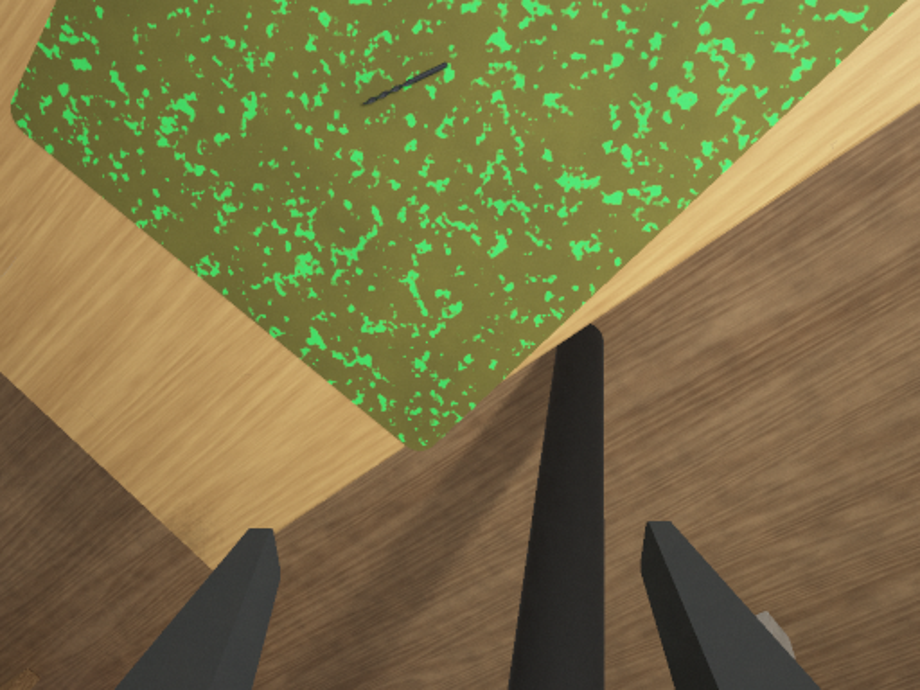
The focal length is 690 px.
Which way must you shift to be aligned with the drill bit: left or right?
A: left B: right
A

What do the fingertips have to move, sideways, up/down and forward/back, to reach the spot at column 712, row 103?
A: left: 5.2in, then down: 2.1in, then forward: 10.3in B: right: 5.2in, then up: 2.1in, then forward: 10.3in C: right: 5.2in, then down: 2.1in, then forward: 10.3in D: left: 5.2in, then up: 2.1in, then forward: 10.3in
B

How far do the fingertips need to slide left or right to match up with the spot at column 507, row 24?
A: left: 1.1in B: right: 1.1in
B

How far forward is the drill bit, measured from the fingertips along where the gripper points?
A: 20.6in B: 11.4in C: 6.3in
B

What's the forward offset of the spot at column 507, row 24 from the fingertips along the tool axis?
A: 11.2in B: 22.5in C: 5.5in D: 45.5in
A

How much more must the gripper move forward for its fingers to be level with the spot at column 699, row 128?
A: 10.3in B: 44.2in C: 21.3in D: 91.5in
A

Is the spot at column 699, row 128 further left than the gripper is?
A: Yes B: No
B

